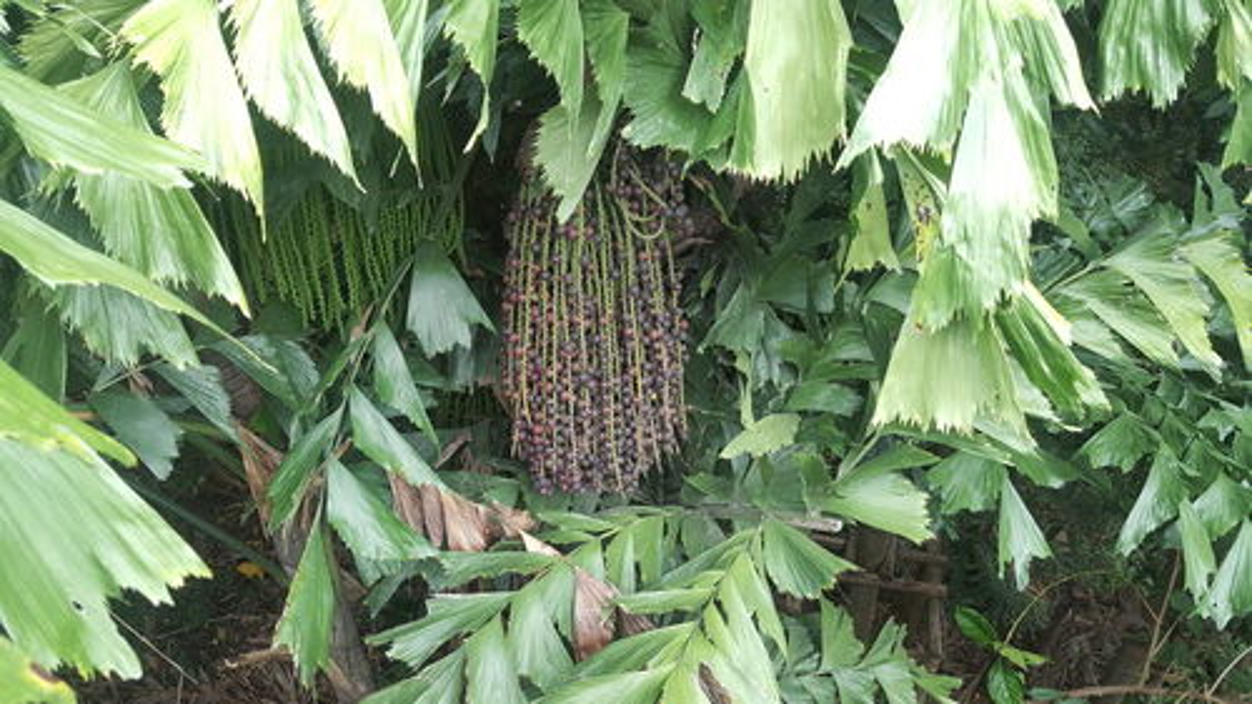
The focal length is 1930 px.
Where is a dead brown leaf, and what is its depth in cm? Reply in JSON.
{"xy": [592, 615], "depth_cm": 309.7}
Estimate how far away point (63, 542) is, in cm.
191.3
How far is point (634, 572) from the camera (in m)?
3.211
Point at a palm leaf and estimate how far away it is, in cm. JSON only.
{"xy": [148, 206], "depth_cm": 255.6}
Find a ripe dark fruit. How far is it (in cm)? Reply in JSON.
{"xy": [597, 329], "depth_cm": 315.8}
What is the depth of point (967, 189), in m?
2.468
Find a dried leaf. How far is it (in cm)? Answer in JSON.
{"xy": [259, 467], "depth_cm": 330.6}
